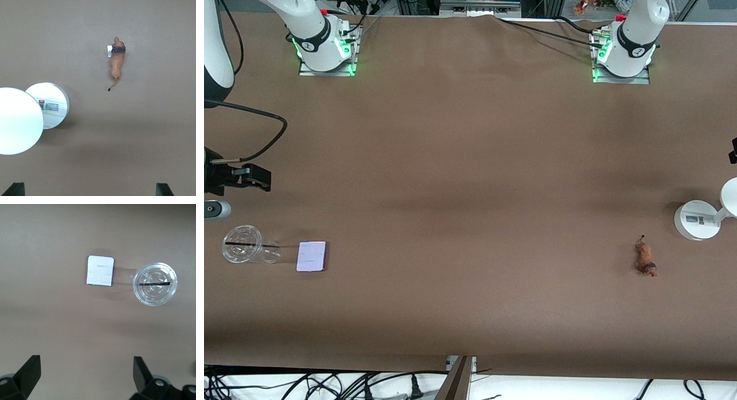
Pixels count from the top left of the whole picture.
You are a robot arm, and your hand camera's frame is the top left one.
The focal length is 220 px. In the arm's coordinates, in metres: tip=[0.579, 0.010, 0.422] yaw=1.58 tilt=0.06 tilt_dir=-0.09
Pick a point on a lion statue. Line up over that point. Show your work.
Lion statue: pixel (118, 63)
Going straight down, the gripper lands at: (102, 103)
Gap right in the image ≈ 0.040 m
Gap up in the image ≈ 0.102 m
Image right, in the arm's axes = (cos(yaw), sin(yaw)) = (cos(1.58), sin(1.58)) = (-0.009, 1.000)
Image up, in the arm's axes = (-sin(yaw), cos(yaw)) = (-1.000, -0.009)
Move = gap right × image right + gap up × image up = 0.040 × (-0.009, 1.000) + 0.102 × (-1.000, -0.009) = (-0.102, 0.039) m
New position = tip + move = (0.579, 0.010) + (-0.102, 0.039) = (0.477, 0.049) m
Distance to move = √((-0.102)² + 0.039²) = 0.109 m
Lined up to begin with (within 0.02 m)? 0.109 ≥ 0.02, so no
